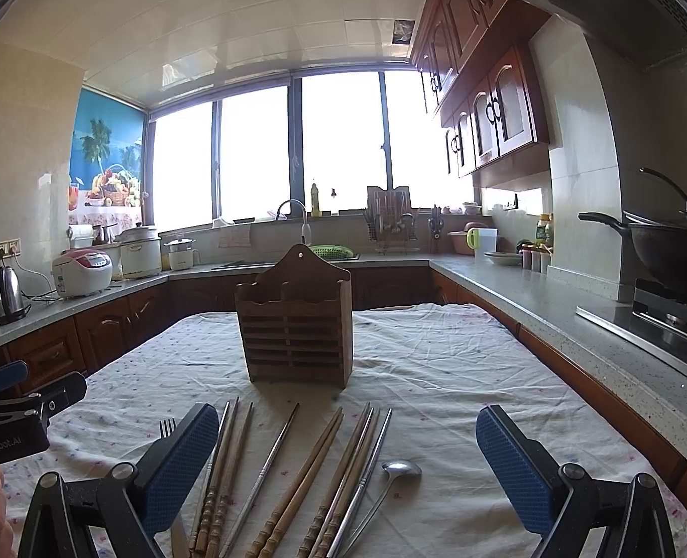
Prompt: Point 339,232 or point 122,407: which one is farther away from the camera?
Options: point 339,232 | point 122,407
Response: point 339,232

Prompt: Compare the depth of point 360,223 and point 400,291. Which is farther?
Options: point 360,223 | point 400,291
Response: point 360,223

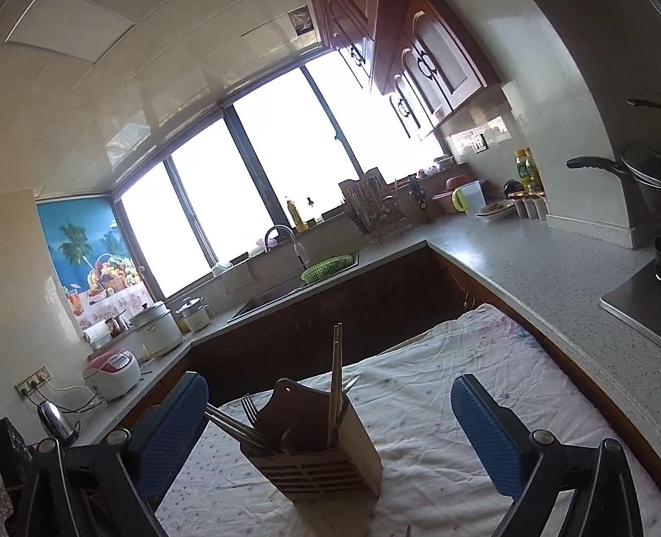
Prompt: Point 379,343 or point 234,433: which one is farther away from the camera?
Options: point 234,433 | point 379,343
Response: point 379,343

Prompt: Compare the depth of point 490,221 and point 521,504. Which is farther?
Options: point 490,221 | point 521,504
Response: point 490,221

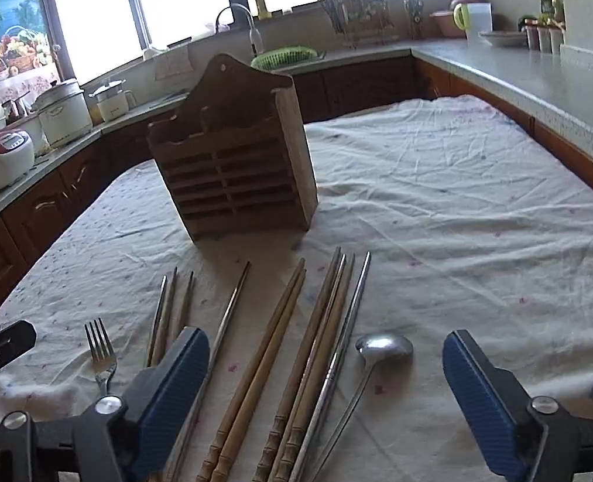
Prompt: Point 314,202 or point 149,10: which one is farther away from the camera?
Options: point 314,202 | point 149,10
Response: point 149,10

Prompt: Compare the depth of point 424,179 and point 129,358. Which is farther?
Options: point 129,358 | point 424,179
Response: point 424,179

